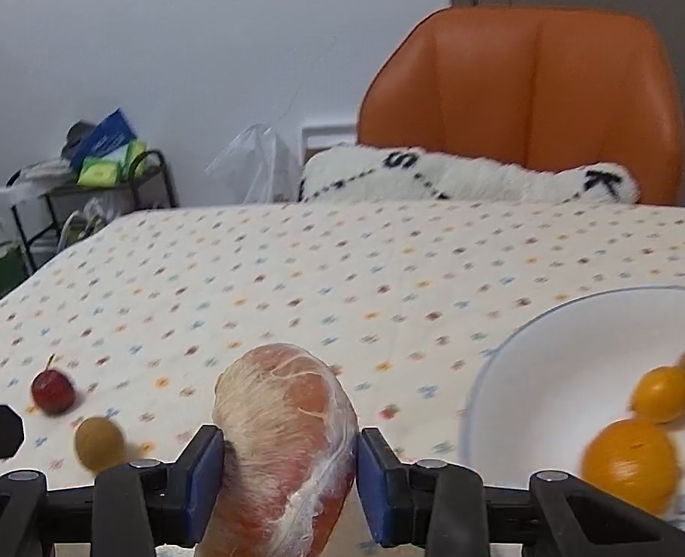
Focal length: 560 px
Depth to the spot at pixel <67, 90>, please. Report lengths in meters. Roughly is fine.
Close to 1.84m.
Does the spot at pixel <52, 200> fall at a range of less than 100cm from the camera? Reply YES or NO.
NO
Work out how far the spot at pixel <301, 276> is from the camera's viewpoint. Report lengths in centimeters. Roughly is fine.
It's about 38cm away.
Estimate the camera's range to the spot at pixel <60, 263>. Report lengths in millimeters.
I'd estimate 462mm.
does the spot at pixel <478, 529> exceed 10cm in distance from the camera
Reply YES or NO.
NO
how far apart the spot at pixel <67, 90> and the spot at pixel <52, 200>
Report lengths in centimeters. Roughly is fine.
About 47cm, straight-line.
